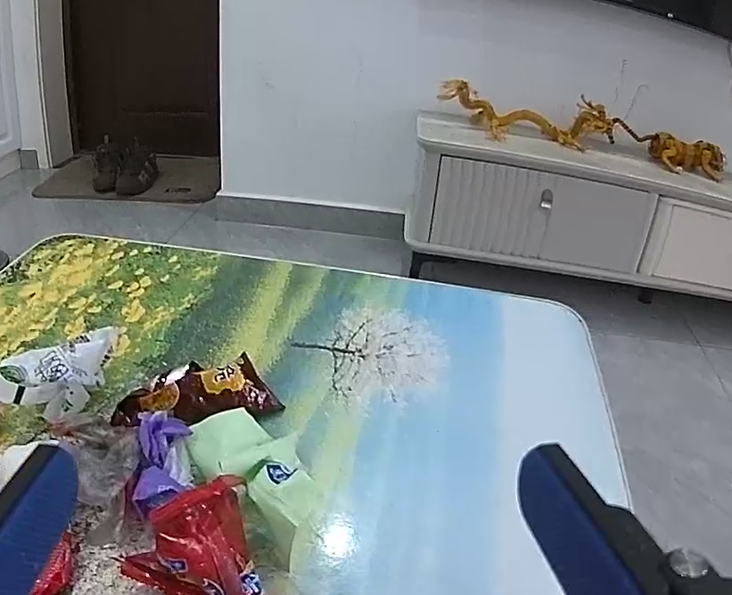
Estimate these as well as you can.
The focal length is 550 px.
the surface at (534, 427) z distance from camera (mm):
373
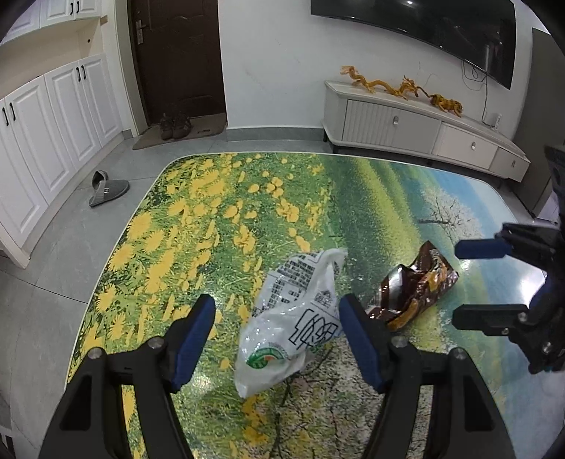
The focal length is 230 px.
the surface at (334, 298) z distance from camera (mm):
113
